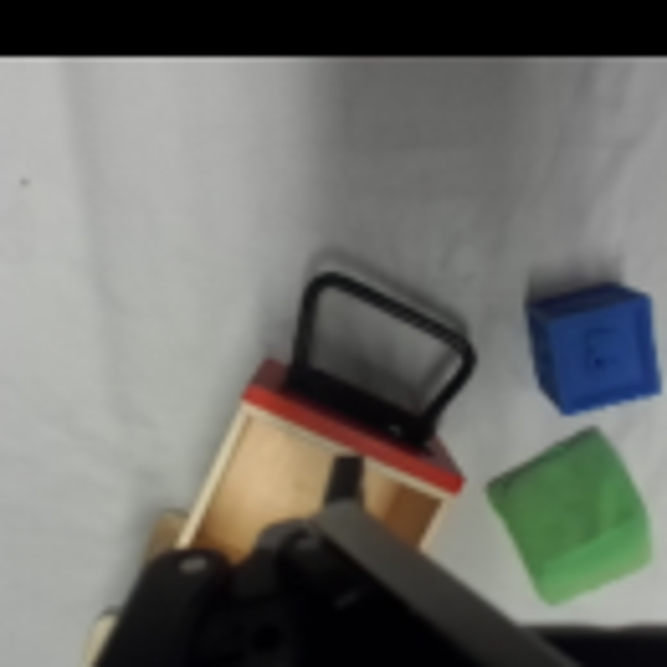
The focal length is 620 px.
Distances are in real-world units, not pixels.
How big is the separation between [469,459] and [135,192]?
0.254 meters

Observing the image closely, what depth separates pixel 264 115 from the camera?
0.360 metres

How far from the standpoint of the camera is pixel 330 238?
0.370 m

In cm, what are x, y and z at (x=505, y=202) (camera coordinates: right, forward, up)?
(10.1, 36.0, 7.6)

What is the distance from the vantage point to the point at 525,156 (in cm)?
35.5

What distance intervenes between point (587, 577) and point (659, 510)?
0.240ft

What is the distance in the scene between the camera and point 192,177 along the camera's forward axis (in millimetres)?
369

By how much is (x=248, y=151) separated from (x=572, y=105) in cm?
18.3

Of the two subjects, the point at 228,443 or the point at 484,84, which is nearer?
the point at 228,443

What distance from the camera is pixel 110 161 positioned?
1.213 ft

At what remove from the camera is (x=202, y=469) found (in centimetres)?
40.1

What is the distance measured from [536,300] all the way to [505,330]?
0.026m

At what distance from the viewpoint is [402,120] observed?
1.168ft

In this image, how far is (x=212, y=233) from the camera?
0.374 meters

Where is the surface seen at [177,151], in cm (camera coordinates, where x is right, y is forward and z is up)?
(-8.5, 36.7, 10.0)

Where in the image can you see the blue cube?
(597, 346)

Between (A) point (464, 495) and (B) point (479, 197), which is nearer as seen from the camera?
(B) point (479, 197)
